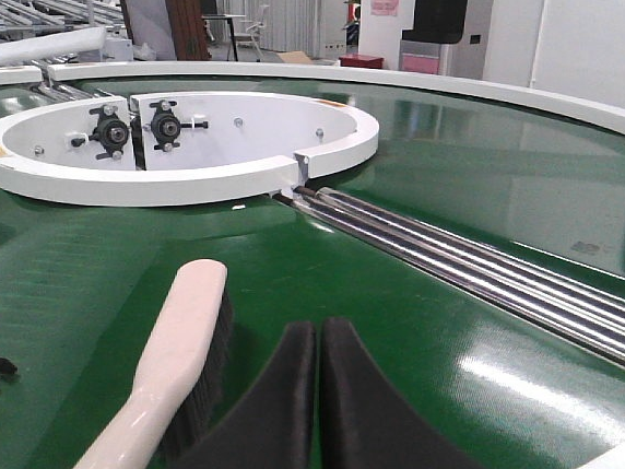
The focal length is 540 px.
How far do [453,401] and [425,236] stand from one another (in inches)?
10.52

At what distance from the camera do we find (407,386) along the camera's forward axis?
0.368m

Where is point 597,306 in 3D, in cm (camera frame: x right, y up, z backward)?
(24.5, -6.2, -46.9)

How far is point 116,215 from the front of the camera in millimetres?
627

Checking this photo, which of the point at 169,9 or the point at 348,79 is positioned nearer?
the point at 348,79

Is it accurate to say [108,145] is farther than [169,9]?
No

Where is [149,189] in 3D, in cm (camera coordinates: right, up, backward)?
(-19.1, 5.3, -63.6)

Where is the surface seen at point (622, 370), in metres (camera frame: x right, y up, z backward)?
(0.221, -0.097, -0.389)

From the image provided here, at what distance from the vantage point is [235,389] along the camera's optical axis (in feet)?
1.199

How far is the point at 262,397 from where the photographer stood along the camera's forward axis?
8.5cm

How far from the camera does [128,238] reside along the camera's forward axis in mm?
574

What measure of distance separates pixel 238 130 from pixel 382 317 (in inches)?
32.67

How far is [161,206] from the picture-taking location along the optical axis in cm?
64.4

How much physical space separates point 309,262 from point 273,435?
1.509 ft

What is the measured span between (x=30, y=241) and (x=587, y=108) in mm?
1091

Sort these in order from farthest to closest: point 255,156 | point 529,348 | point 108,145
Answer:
1. point 255,156
2. point 108,145
3. point 529,348

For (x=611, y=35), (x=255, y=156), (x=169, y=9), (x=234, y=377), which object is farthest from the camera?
(x=611, y=35)

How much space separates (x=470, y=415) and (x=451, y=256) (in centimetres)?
23.1

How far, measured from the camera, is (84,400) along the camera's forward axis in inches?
13.89

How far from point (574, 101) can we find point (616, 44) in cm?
239.8

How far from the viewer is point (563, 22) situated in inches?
130.42

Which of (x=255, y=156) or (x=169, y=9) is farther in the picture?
(x=169, y=9)

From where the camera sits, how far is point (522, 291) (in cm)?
48.9
